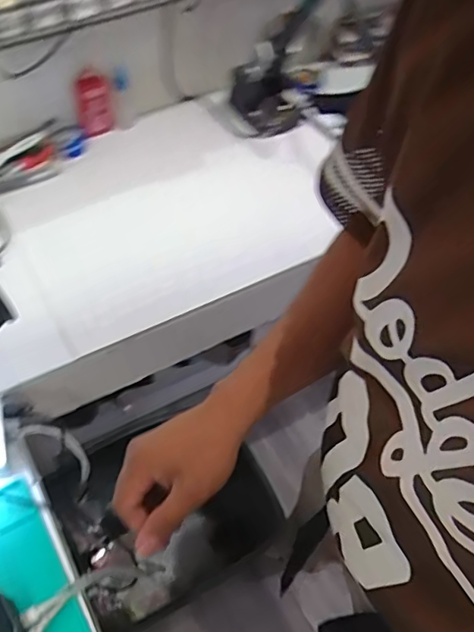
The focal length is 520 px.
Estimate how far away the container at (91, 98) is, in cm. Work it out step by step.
Edge pixels: (89, 68), (98, 136)
Real size: about 12.5 cm
Apparent size = sqrt((98 - 89)^2 + (136 - 68)^2) = 69 px
Distance = focal length * real size / apparent size = 520 * 12.5 / 69 = 94.2 cm
